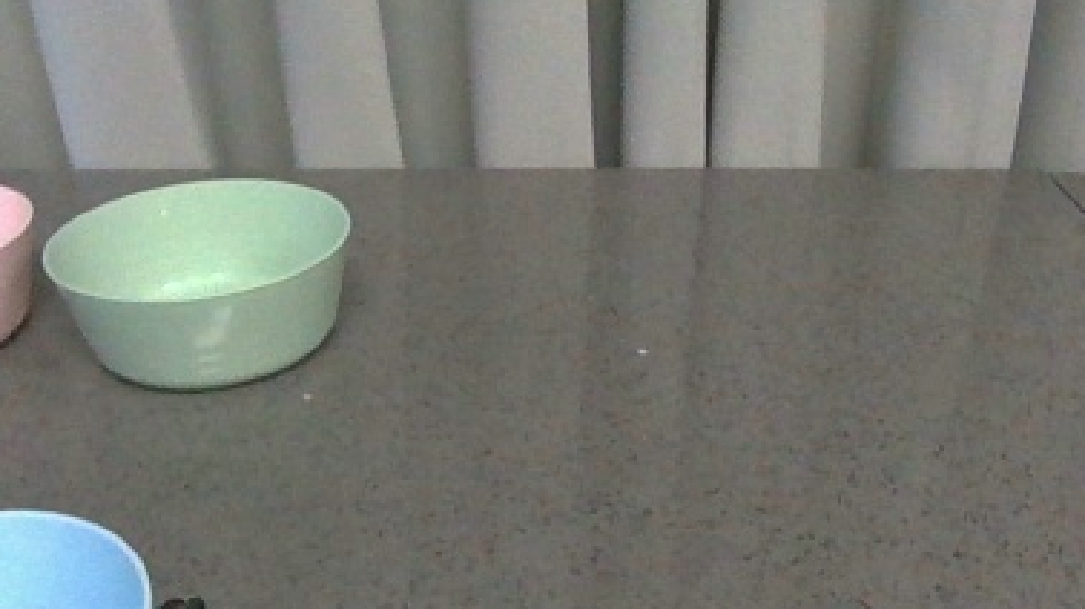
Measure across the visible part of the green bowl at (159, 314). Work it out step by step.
True size ≈ 10.2 cm
Opposite edges: (64, 297), (341, 272)
Apparent size = √((341 − 64)² + (297 − 272)²) = 278 px
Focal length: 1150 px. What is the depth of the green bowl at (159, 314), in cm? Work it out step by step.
Depth = focal length × true size ÷ apparent size = 1150 × 10.2 ÷ 278 = 42.2 cm
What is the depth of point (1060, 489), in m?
0.382
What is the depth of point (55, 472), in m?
0.395
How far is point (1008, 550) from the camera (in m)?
0.355
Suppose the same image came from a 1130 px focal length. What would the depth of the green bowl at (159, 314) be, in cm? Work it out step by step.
Depth = focal length × true size ÷ apparent size = 1130 × 10.2 ÷ 278 = 41.5 cm
